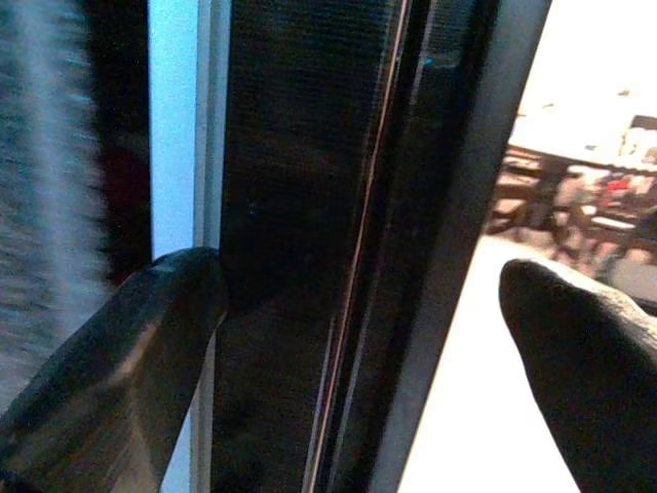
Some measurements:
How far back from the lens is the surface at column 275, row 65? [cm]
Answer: Approximately 8.2 centimeters
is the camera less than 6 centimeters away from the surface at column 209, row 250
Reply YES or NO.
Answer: NO
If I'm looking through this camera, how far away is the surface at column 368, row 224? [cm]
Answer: Approximately 9.5 centimeters
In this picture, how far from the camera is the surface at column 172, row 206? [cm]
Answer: Approximately 9.5 centimeters
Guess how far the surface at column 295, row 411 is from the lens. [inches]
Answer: Approximately 4.6 inches
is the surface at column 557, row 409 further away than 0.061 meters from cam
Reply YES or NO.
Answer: YES
